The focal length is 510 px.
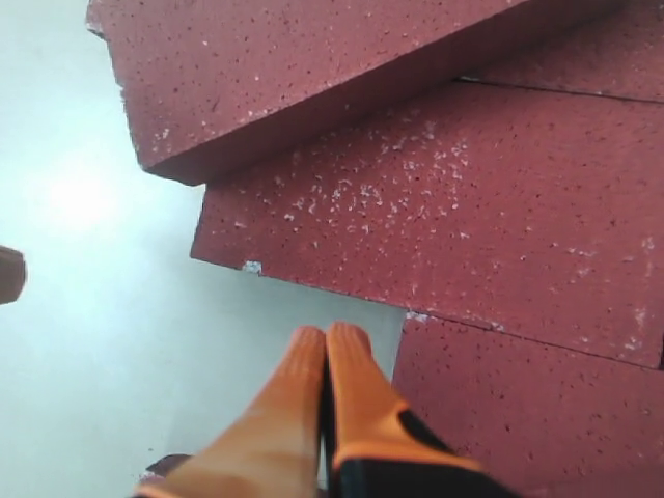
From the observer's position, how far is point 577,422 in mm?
233

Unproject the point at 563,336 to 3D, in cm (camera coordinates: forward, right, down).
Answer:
(23.9, 10.8, 5.1)

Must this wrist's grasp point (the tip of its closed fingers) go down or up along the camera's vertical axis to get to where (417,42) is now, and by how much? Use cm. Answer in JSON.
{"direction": "up", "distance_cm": 11.1}

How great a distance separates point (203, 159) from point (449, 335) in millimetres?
151

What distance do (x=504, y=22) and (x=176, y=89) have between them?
152 millimetres

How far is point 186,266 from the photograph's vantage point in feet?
1.134

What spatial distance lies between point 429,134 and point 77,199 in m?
0.260

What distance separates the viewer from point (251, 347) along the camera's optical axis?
1.077 feet

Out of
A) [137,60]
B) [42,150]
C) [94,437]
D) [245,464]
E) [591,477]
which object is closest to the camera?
[245,464]

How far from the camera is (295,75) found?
23.2 cm

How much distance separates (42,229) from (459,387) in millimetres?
312

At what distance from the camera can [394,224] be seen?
0.871 ft

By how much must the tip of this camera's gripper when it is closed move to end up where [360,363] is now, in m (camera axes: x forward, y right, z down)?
(-0.024, 0.006, -0.006)

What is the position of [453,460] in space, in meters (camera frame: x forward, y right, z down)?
(0.068, 0.016, 0.031)

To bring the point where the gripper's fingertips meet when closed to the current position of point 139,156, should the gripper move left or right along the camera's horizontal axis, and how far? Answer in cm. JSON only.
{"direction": "left", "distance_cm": 9.2}

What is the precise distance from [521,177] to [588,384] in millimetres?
100

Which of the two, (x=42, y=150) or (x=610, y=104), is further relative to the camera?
(x=42, y=150)

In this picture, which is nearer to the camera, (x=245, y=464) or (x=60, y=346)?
(x=245, y=464)

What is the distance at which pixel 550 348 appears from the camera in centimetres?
23.9

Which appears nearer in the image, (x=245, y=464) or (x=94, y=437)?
(x=245, y=464)

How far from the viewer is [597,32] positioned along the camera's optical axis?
248mm

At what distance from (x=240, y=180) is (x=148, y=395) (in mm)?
165

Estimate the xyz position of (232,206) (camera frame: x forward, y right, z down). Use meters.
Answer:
(0.291, -0.056, -0.012)

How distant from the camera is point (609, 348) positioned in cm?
23.4

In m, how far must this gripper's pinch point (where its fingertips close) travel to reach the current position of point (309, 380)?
0.031

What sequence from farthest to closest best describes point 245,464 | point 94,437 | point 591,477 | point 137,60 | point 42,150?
point 42,150, point 94,437, point 137,60, point 591,477, point 245,464

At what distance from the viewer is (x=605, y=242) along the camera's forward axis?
0.238 metres
